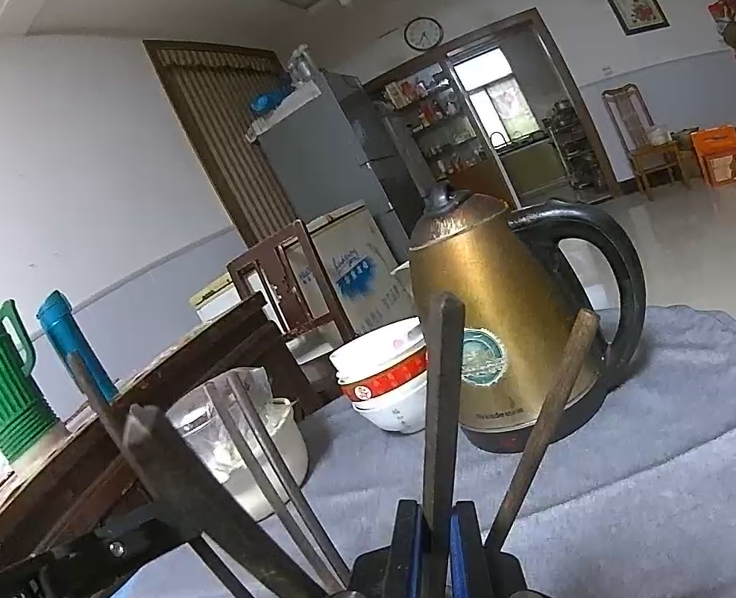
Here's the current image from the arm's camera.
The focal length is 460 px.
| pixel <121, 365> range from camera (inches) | 64.8 |
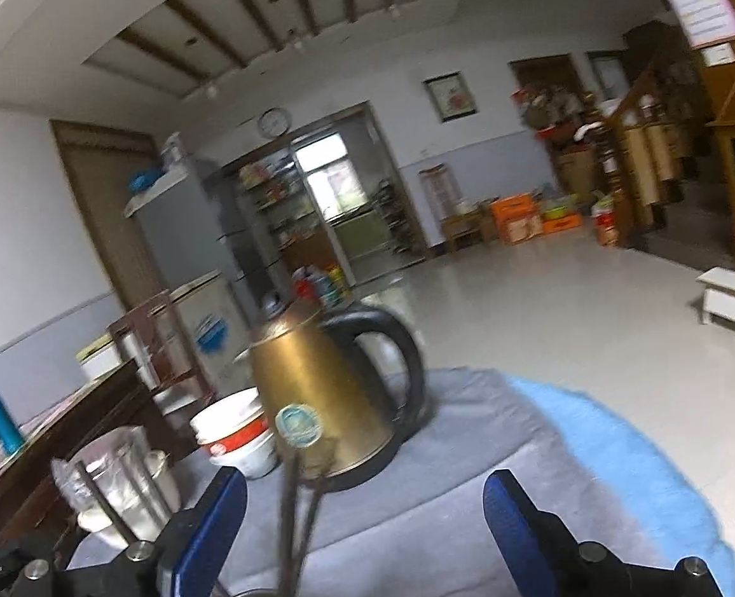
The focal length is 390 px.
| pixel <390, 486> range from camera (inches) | 15.5 |
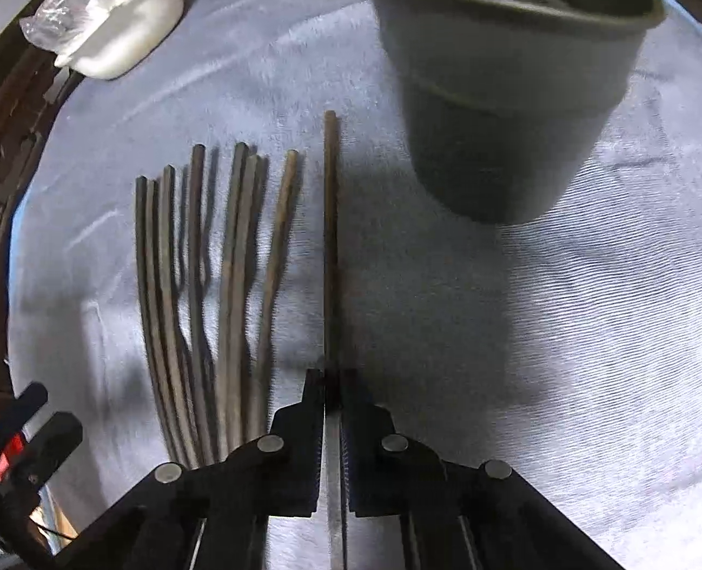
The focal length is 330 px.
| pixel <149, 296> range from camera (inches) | 6.4 |
